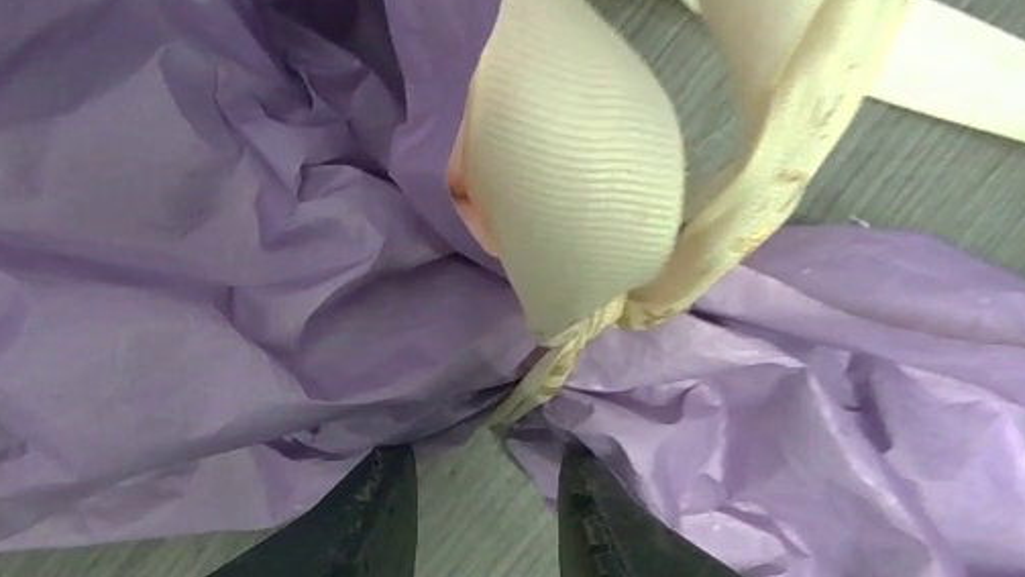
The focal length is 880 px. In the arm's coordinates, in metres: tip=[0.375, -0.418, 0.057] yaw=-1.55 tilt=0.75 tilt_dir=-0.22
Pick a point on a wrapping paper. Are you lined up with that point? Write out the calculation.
Wrapping paper: pixel (68, 278)
Spot straight below the gripper: (450, 420)
Gap right in the picture: about -0.059 m
Gap up in the picture: about 0.032 m
Picture right, in the arm's axes = (cos(yaw), sin(yaw)) = (cos(-1.55), sin(-1.55)) = (0.021, -1.000)
Picture up, in the arm's axes = (-sin(yaw), cos(yaw)) = (1.000, 0.021)
Move = gap right * picture right + gap up * picture up = -0.059 * (0.021, -1.000) + 0.032 * (1.000, 0.021) = (0.031, 0.060) m
Goal = tip + move = (0.375, -0.418) + (0.031, 0.060) = (0.406, -0.358) m
Length of the move = sqrt(0.031^2 + 0.060^2) = 0.068 m
Lined up (within 0.02 m)? 0.068 >= 0.02, so no
